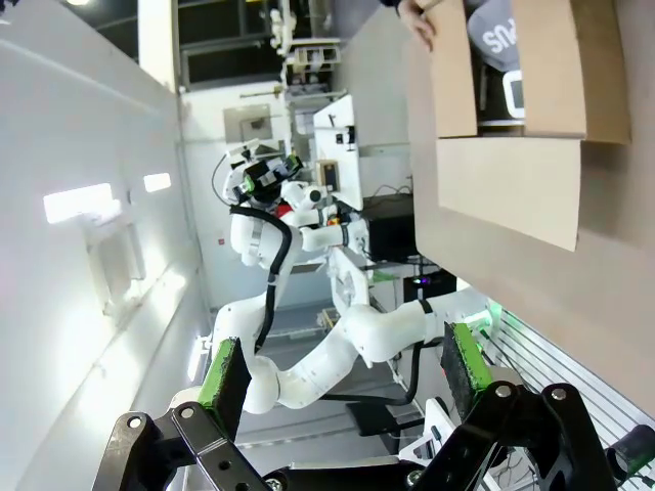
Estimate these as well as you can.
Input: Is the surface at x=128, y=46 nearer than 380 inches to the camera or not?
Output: Yes
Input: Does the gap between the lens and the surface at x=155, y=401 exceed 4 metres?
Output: No
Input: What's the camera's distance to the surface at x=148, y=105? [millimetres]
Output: 3873 millimetres
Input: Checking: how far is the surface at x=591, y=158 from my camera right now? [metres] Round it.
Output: 0.41 metres
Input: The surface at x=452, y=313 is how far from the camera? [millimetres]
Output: 928 millimetres
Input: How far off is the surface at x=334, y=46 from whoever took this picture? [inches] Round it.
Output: 172 inches
